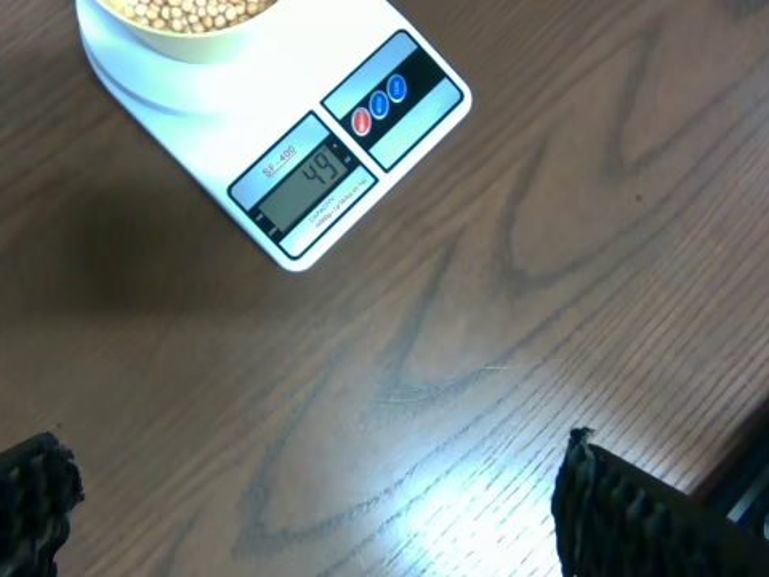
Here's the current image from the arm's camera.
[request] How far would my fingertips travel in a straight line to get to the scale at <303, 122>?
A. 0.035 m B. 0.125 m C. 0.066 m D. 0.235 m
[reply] D
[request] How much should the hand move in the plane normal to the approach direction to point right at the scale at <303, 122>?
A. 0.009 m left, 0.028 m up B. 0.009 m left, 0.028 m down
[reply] A
